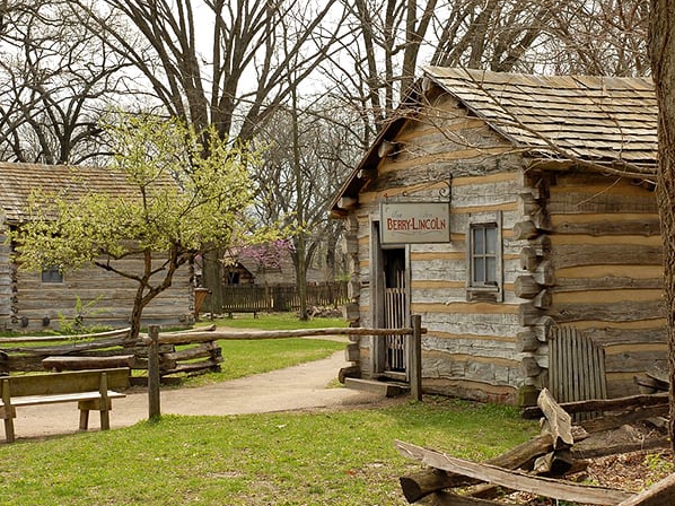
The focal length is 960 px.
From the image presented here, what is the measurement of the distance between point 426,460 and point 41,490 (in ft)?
13.0

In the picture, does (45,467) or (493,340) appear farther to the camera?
(493,340)

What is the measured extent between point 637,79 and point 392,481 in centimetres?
908

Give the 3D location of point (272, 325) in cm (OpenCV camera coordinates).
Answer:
(-212, 238, 3130)

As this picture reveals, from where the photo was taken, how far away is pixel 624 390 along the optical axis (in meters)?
12.8

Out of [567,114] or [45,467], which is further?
[567,114]

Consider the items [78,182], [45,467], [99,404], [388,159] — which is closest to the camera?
[45,467]

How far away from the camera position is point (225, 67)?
33.2m

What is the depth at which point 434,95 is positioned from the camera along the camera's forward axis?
46.1 feet

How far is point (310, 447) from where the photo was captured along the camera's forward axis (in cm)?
1008

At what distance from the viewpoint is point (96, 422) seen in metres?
13.3

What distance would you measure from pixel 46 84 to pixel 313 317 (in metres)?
15.2

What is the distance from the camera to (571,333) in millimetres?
12344

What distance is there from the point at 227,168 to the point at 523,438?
9.58 m

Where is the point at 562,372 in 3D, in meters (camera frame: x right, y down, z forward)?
(2.86, 1.51, 12.23)

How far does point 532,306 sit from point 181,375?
8.16m

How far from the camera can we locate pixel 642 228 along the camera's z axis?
13.1 metres

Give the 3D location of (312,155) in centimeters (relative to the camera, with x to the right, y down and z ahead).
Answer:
(-143, -551, 5403)

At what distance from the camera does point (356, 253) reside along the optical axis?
16024 mm

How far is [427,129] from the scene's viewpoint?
14170mm

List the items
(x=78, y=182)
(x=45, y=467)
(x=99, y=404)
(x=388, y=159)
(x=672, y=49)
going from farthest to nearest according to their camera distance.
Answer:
1. (x=78, y=182)
2. (x=388, y=159)
3. (x=99, y=404)
4. (x=45, y=467)
5. (x=672, y=49)

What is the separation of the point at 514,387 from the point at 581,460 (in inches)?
199

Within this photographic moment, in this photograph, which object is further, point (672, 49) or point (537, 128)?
point (537, 128)
